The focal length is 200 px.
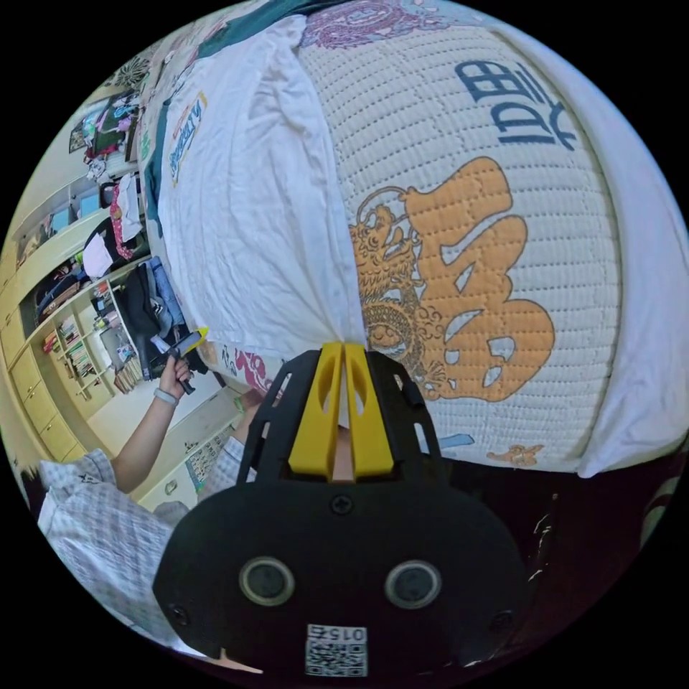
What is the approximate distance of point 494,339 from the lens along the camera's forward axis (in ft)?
0.31

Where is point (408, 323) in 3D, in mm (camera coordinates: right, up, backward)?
(40, 15, -122)

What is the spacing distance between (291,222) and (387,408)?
0.14 m

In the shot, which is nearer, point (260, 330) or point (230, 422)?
point (260, 330)

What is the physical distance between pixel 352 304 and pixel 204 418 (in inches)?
102.43

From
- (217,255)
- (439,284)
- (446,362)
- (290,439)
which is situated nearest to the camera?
(290,439)

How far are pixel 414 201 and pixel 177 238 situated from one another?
441mm

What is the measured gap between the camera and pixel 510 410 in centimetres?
10.7

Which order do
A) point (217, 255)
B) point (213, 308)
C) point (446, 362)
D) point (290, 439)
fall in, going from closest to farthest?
point (290, 439) → point (446, 362) → point (217, 255) → point (213, 308)

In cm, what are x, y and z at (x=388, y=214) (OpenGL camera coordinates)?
(2.4, 7.1, -9.3)

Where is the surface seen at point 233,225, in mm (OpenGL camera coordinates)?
(-113, 126, -167)

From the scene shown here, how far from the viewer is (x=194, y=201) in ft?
0.62

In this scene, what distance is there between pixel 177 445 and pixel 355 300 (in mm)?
2571

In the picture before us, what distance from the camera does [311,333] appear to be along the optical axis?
18.3 cm

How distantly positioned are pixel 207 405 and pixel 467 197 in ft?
9.63

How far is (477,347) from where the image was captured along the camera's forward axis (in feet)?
0.34

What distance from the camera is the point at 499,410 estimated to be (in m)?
0.11

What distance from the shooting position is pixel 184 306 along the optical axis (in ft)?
1.55

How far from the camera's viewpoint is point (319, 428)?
70 millimetres

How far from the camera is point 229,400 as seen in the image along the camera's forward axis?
219.4 centimetres

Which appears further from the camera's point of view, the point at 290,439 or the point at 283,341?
the point at 283,341

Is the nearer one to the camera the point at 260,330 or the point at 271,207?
the point at 271,207

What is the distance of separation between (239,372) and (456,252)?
0.42 metres
